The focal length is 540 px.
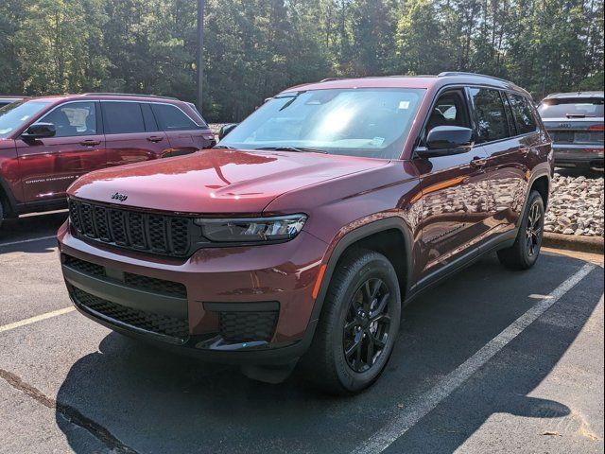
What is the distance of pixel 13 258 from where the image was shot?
5805 millimetres

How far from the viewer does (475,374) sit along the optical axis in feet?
11.1

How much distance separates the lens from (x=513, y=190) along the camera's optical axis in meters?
4.92

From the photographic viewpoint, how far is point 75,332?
3895 millimetres

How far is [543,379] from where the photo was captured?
3.30 metres

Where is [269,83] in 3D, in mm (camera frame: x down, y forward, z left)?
(-15969, 60250, 3636)

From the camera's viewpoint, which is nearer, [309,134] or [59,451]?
[59,451]

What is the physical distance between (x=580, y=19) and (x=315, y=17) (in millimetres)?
76711

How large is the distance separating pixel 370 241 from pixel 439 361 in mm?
1037

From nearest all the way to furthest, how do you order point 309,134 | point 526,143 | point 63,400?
point 63,400, point 309,134, point 526,143

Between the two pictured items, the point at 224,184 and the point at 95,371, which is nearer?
the point at 224,184

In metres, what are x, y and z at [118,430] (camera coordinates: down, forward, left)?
(1.02, 2.69, 0.92)

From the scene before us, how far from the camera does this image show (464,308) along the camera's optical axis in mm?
4562

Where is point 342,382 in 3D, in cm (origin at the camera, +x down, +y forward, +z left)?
(84, 293, -22)

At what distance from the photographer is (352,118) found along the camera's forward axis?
3861 mm

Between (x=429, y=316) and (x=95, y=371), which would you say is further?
(x=429, y=316)

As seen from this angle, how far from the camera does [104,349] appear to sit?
3.62m

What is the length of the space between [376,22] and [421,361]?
265 ft

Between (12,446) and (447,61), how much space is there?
208 ft

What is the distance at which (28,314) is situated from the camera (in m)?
4.19

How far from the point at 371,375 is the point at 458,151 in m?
1.74

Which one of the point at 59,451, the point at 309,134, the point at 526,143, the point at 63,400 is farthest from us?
the point at 526,143

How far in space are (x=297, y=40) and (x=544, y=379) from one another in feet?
206
